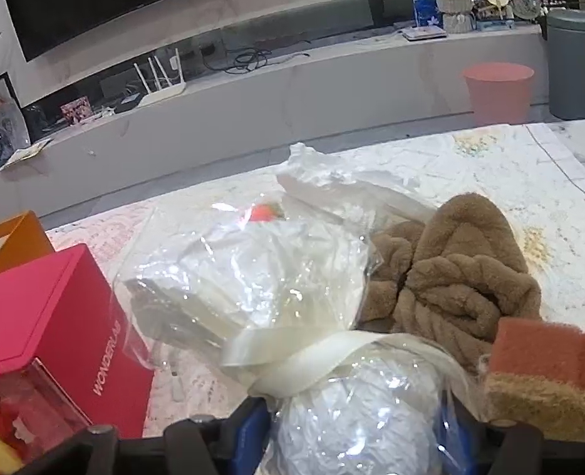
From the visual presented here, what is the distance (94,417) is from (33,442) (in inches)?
2.10

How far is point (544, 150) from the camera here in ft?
1.539

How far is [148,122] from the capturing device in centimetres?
168.7

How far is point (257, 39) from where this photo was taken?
69.26 inches

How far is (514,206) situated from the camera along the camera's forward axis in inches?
15.53

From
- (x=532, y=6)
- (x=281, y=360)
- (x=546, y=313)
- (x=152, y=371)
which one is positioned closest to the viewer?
(x=281, y=360)

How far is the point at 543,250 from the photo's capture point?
1.099ft

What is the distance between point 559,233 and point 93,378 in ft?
1.201

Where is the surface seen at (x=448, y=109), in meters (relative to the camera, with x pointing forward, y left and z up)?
(1.603, -0.552, 0.477)

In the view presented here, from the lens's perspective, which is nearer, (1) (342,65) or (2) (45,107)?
(1) (342,65)

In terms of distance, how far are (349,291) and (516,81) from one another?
1312 mm

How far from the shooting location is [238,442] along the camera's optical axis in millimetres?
93

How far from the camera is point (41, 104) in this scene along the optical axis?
6.256 feet

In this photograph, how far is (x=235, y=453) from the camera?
0.293 feet

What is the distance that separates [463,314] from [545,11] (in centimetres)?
175.4

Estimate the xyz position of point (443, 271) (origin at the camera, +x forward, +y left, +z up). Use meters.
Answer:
(0.249, -0.083, -0.018)

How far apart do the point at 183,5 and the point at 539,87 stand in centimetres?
138.2

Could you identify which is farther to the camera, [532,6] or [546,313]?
[532,6]

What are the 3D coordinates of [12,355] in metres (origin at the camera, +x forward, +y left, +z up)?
(0.218, 0.155, -0.058)

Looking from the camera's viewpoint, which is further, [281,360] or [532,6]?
[532,6]

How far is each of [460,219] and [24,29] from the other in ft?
6.594

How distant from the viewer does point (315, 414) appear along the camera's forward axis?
0.106 m

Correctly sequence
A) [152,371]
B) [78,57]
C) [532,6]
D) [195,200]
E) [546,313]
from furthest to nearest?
[78,57], [532,6], [195,200], [152,371], [546,313]
